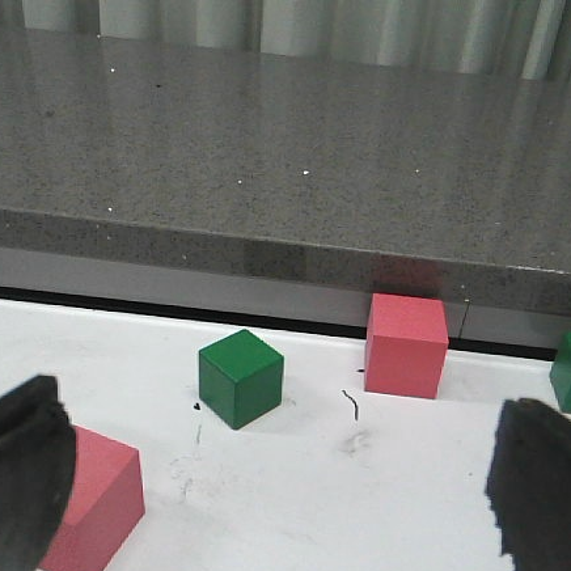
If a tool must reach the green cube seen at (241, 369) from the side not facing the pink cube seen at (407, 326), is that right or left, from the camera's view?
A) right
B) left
B
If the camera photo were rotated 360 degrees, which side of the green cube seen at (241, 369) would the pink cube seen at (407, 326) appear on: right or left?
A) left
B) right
B
